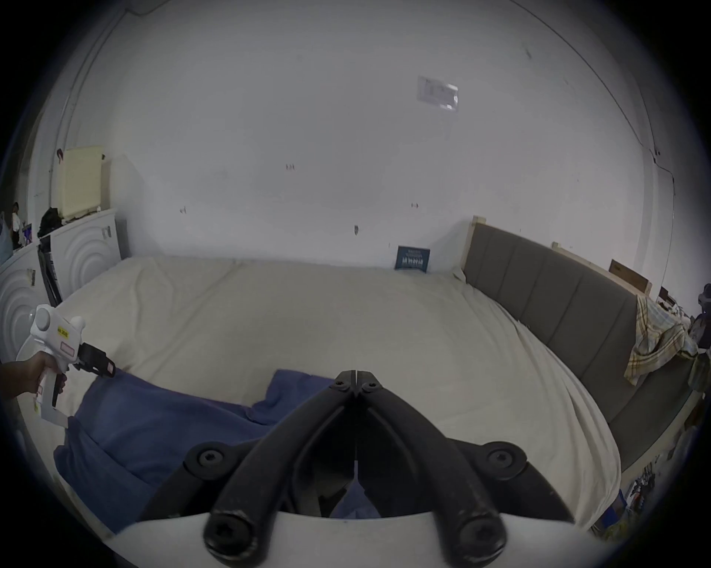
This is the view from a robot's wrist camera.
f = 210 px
Prompt: Depth reading at the surface at (467, 113)? No need to be exact. Tell me briefly.
Response: Maybe 753 millimetres.

Prompt: I want to know how far the surface at (303, 226) is from the camera. No need to be exact. Answer in a sentence.
Response: It's roughly 973 millimetres from the lens.

Prompt: What's the depth to the surface at (421, 107)? No need to be exact. Tell me briefly.
Response: About 751 millimetres.

Prompt: how much farther is the surface at (506, 215) compared to the surface at (309, 301)
No need to be exact. Answer in a sentence.
Response: It's 336 millimetres farther away.

Prompt: I need to know: is the surface at (370, 110) over 2000 millimetres from the camera?
Response: no

Prompt: What depth does the camera see the surface at (415, 199) at? No need to be exact. Answer in a sentence.
Response: The camera is 948 millimetres from the surface at (415, 199).

Prompt: I'm wondering how far the surface at (303, 226) is from the surface at (370, 110). No need to be exact. Tell me briefly.
Response: Best guess: 654 millimetres.

